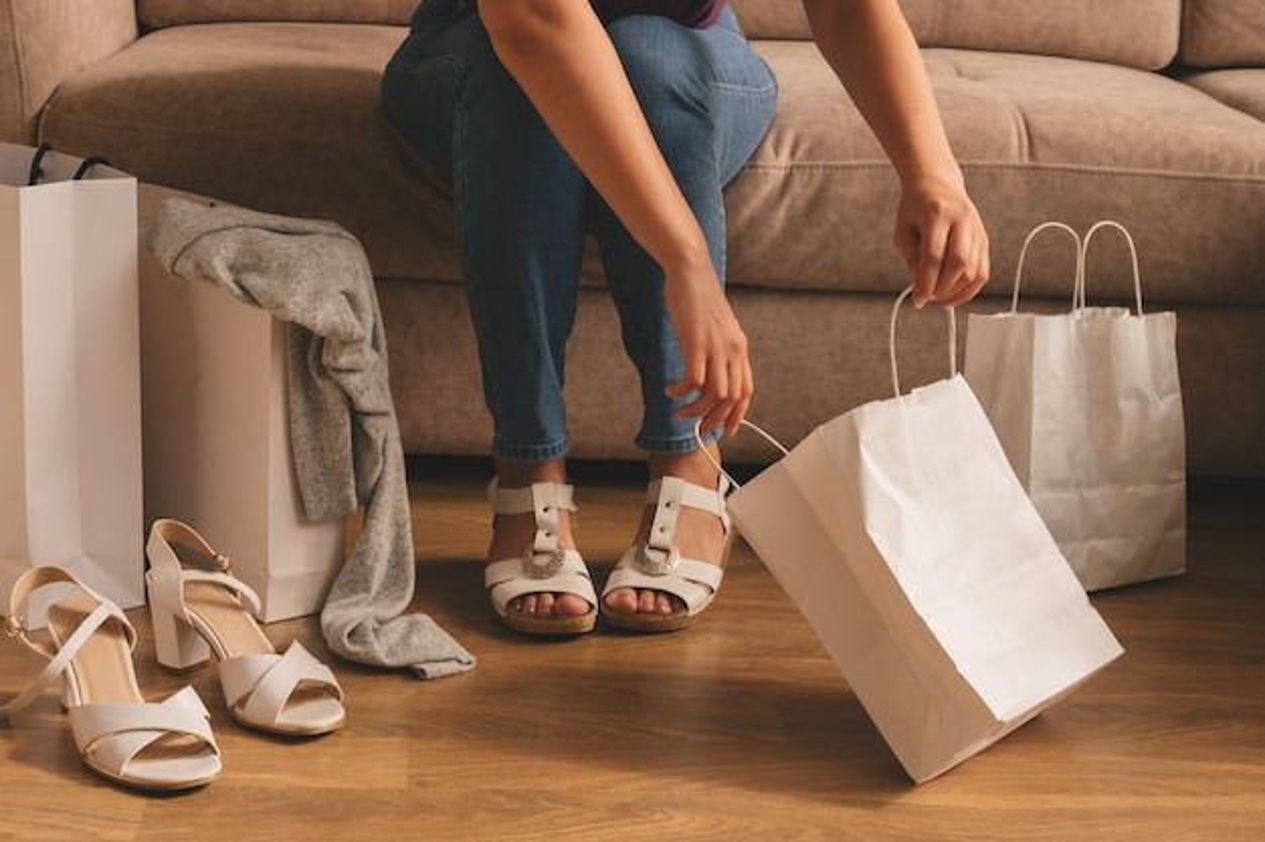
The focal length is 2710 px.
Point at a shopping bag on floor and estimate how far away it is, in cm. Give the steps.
Position in the image: (924, 574)
Endpoints: (827, 425), (1021, 723)
Apparent span = sqrt((1021 - 827)**2 + (723 - 425)**2) = 356 px
True span ~ 28.0 cm
Distance from the camera = focal length * true span / apparent span = 2710 * 28.0 / 356 = 213.1 cm
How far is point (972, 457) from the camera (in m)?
2.153
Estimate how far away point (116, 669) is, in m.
2.203
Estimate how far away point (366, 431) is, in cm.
235.1
